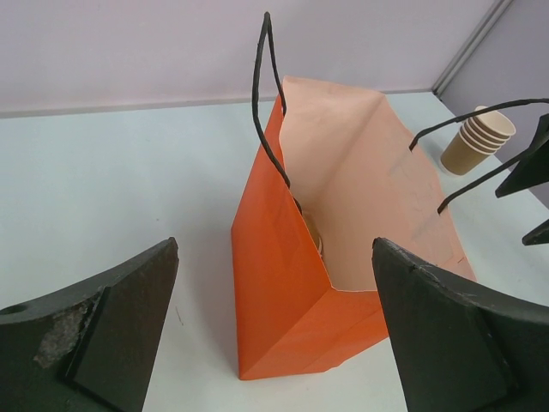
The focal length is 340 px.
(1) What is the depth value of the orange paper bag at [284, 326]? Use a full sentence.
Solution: The distance between the lens and the orange paper bag at [284, 326] is 25.7 cm.
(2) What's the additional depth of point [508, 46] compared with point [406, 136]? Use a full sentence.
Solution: Compared with point [406, 136], point [508, 46] is farther from the lens by 53.8 cm.
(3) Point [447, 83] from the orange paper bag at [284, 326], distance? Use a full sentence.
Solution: The segment joining point [447, 83] and the orange paper bag at [284, 326] has a length of 101.8 cm.
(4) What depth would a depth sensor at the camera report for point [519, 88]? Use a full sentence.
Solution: Point [519, 88] has a depth from the camera of 85.3 cm.
